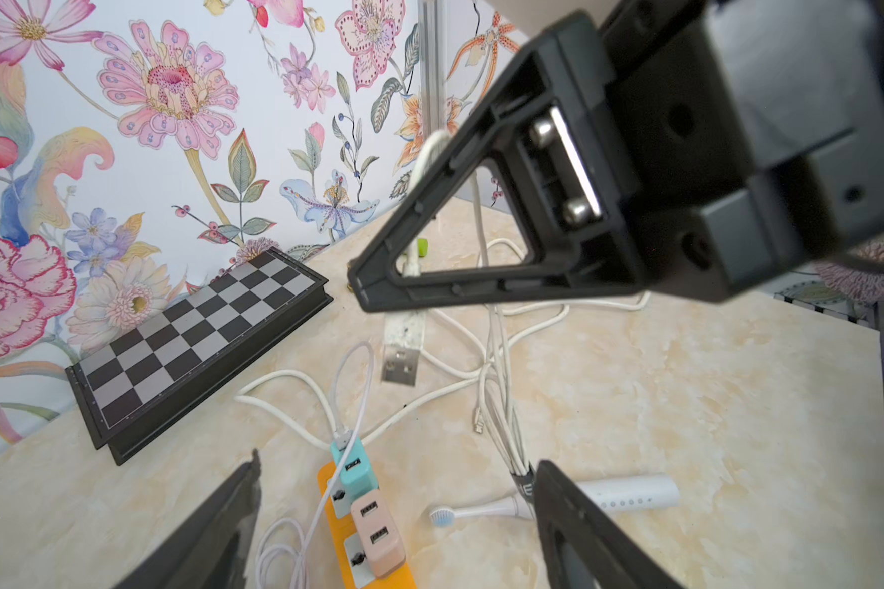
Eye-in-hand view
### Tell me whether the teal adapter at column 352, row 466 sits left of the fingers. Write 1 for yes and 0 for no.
1

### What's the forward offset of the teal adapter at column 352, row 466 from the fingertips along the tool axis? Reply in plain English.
0.120 metres from the fingertips.

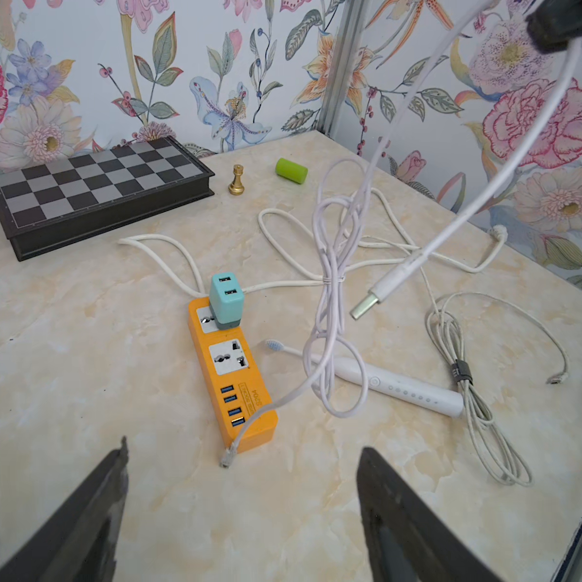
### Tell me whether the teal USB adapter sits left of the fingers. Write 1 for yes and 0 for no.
1

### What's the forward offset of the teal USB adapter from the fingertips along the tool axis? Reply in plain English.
0.224 metres from the fingertips.

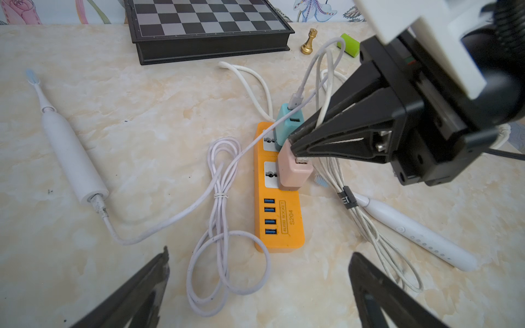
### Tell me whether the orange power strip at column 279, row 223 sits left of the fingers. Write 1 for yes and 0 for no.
0

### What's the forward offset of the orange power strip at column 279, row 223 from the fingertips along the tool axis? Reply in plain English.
0.082 metres from the fingertips.

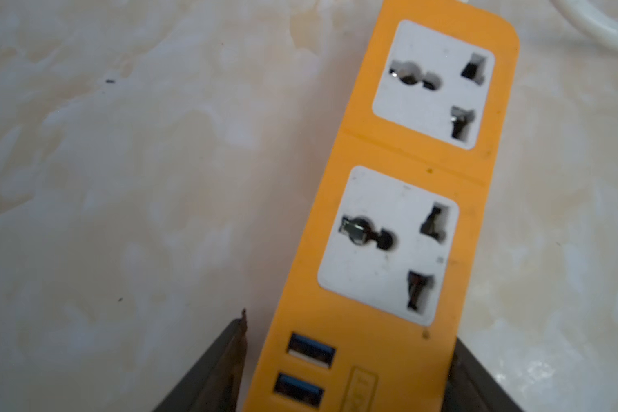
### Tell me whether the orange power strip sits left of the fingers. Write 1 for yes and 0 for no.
0

